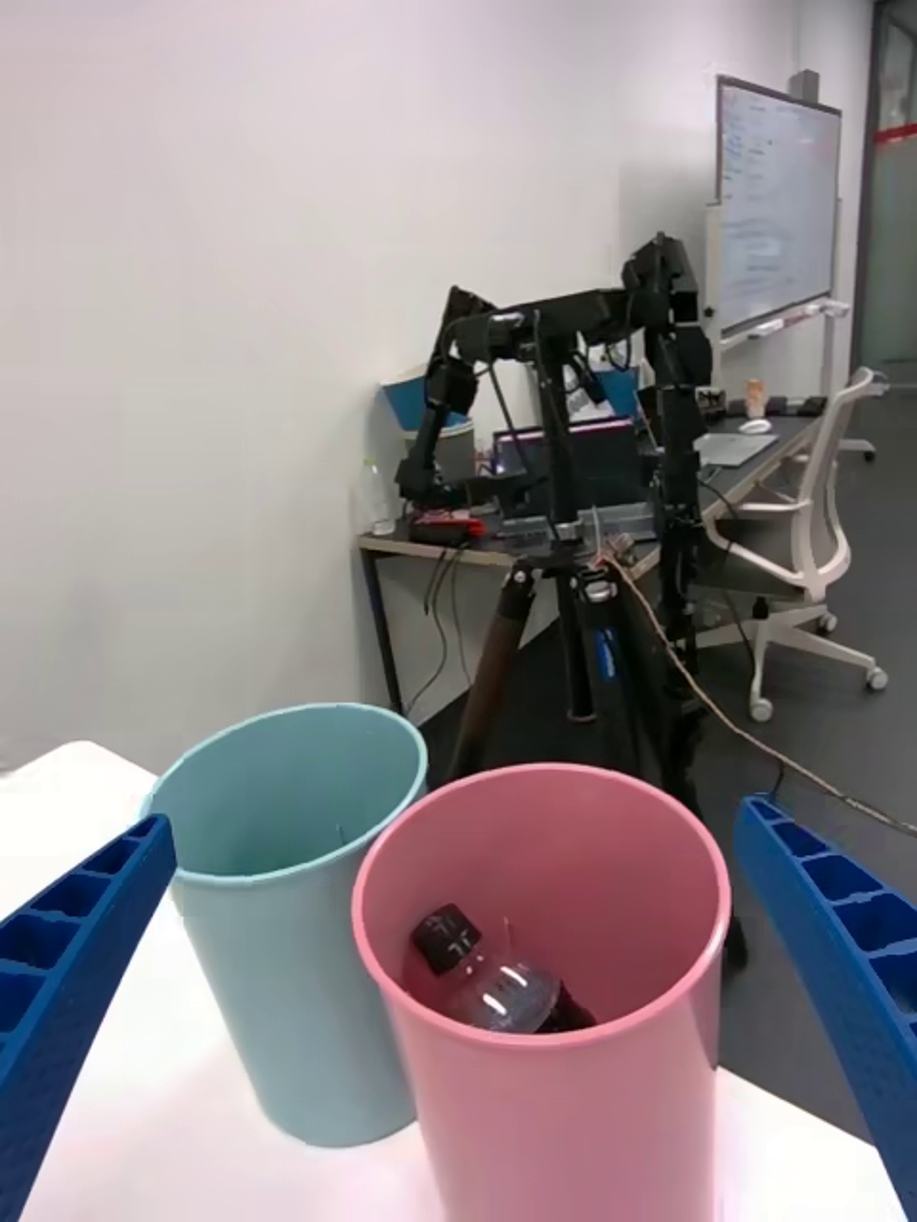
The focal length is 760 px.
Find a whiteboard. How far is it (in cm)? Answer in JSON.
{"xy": [776, 201], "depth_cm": 334.1}
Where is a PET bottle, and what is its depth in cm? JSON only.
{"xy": [491, 980], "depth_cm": 39.1}
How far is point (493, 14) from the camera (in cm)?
212.0
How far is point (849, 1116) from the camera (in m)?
1.184
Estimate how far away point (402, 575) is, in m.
2.192
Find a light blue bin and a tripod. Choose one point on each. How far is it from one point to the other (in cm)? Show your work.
Light blue bin: at (287, 898), depth: about 36.5 cm
Tripod: at (574, 592), depth: about 88.6 cm
Gap in the image plane: about 27.9 cm
Depth gap = 88.6 - 36.5 = 52.1 cm
Distance = sqrt(gap in the image plane^2 + depth gap^2) = sqrt(27.9^2 + 52.1^2) = 59.1 cm
